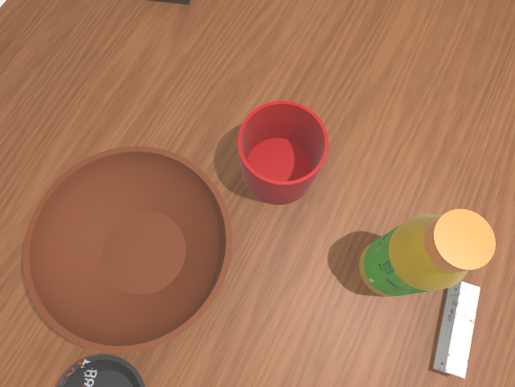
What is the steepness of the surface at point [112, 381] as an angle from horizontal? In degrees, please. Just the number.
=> 0
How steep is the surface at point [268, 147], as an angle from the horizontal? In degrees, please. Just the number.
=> 0
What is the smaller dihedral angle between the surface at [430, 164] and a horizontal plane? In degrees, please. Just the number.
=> 0
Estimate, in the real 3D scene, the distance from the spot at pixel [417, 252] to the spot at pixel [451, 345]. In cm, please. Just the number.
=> 11
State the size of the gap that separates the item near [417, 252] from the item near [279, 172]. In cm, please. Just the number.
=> 6
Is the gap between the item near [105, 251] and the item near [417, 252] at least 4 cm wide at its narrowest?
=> Yes
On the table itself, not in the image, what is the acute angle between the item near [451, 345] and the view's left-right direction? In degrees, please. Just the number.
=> 72
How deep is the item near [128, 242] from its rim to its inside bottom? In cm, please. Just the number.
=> 4
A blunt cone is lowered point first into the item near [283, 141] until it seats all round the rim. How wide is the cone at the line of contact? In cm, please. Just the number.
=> 6
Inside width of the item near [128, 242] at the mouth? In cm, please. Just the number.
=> 13
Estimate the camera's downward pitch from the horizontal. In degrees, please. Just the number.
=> 73
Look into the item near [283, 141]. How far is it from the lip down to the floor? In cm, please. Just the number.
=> 5
